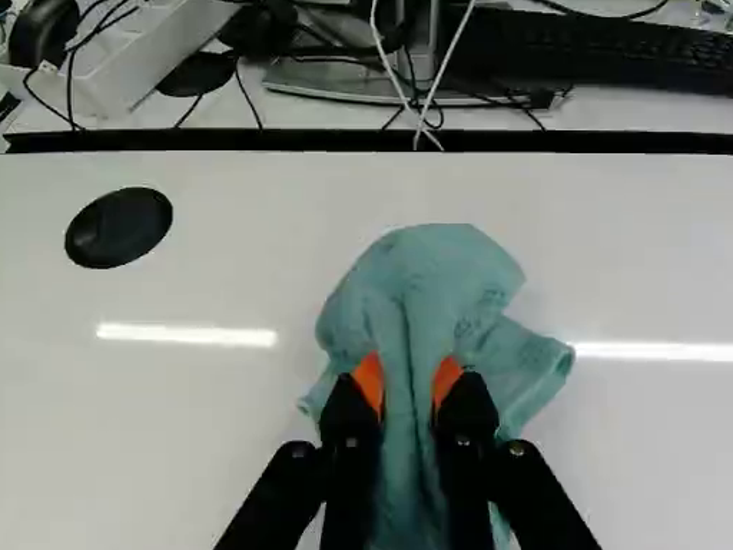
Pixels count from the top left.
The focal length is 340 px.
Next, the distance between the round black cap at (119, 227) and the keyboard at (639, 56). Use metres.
The distance from the round black cap at (119, 227) to the keyboard at (639, 56) is 0.538 metres.

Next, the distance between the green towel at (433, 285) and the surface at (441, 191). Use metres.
The distance from the green towel at (433, 285) to the surface at (441, 191) is 0.191 metres.

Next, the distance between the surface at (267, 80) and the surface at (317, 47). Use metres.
The distance from the surface at (267, 80) to the surface at (317, 47) is 0.066 metres.

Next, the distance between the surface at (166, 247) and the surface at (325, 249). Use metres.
The distance from the surface at (166, 247) to the surface at (325, 249) is 0.135 metres.

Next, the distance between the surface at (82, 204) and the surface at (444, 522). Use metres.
The distance from the surface at (82, 204) to the surface at (444, 522) is 0.403 metres.

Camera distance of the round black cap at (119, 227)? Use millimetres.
Seen from the camera, the round black cap at (119, 227) lies at a depth of 327 millimetres.

